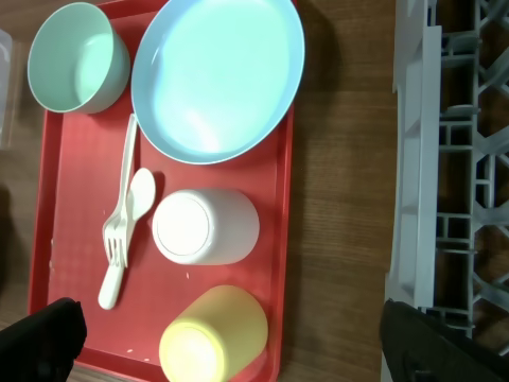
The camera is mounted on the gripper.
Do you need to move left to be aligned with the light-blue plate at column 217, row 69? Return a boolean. true
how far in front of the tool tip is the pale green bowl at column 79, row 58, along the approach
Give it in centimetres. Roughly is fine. The pale green bowl at column 79, row 58 is 37 centimetres ahead.
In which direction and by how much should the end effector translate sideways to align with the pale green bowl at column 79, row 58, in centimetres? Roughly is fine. 19 centimetres to the left, approximately.
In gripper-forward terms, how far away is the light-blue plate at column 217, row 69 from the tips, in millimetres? Roughly 295 millimetres.
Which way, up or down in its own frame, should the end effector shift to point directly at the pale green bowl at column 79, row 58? Move the gripper up.
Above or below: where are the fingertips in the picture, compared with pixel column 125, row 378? In the picture, the fingertips are above pixel column 125, row 378.
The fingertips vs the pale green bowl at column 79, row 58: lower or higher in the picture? The fingertips are lower in the picture.
